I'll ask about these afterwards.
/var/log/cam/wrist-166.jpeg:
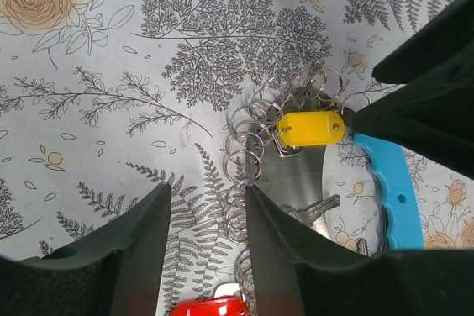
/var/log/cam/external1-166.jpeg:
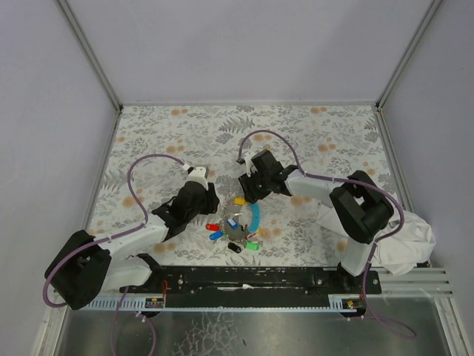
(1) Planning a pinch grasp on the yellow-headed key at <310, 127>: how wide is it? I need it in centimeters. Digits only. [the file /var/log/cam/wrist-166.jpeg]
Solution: 2.3
